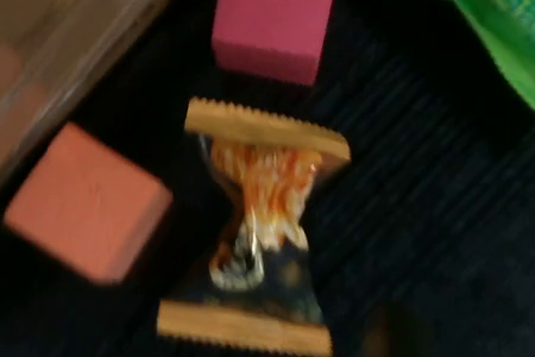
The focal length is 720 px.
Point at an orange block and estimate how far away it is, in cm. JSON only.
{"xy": [87, 201], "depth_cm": 22.0}
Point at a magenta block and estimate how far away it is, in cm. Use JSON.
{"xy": [277, 5], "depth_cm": 23.3}
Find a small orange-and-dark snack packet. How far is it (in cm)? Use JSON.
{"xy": [256, 229], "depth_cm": 21.7}
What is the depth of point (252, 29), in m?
0.232
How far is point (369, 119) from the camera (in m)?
0.267
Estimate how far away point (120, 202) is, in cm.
22.3
